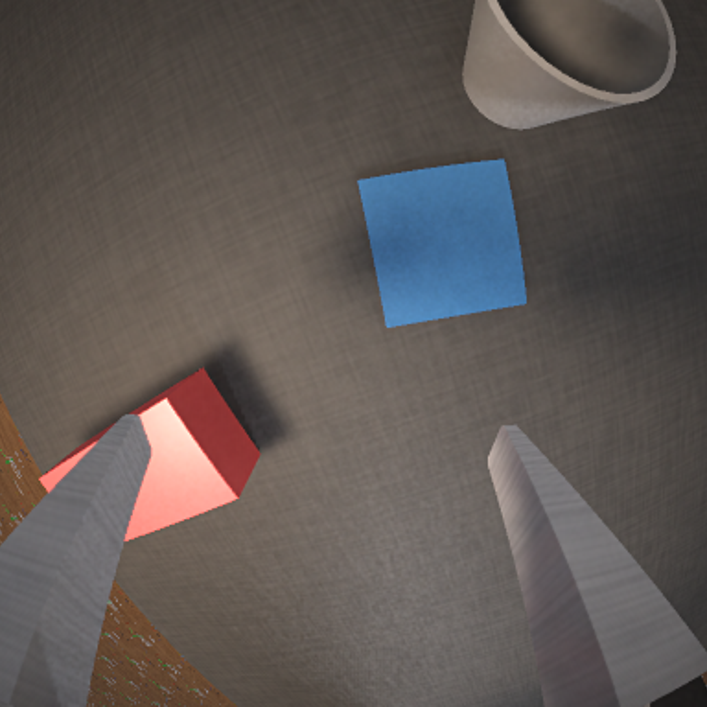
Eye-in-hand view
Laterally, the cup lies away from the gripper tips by 112mm right.
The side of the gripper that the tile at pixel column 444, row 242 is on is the right.
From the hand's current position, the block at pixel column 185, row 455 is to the left.
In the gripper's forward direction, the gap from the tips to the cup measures 100mm.
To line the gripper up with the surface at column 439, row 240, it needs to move 53mm right.
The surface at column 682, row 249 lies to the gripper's right.
